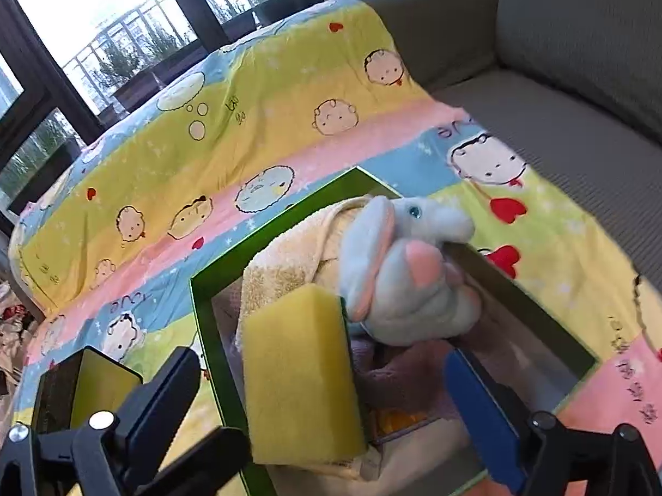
Q1. The pale blue plush toy and the cartoon-print blanket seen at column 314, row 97: which is further from the camera?
A1. The farther one is the cartoon-print blanket.

Q2. Tell me the distance from the camera to the yellow sponge. Answer in m. Roughly is fine.
A2. It's roughly 0.15 metres from the lens.

Q3. Hey, how wide's the pale blue plush toy (m)? Roughly is fine.
A3. I'd put it at 0.07 metres.

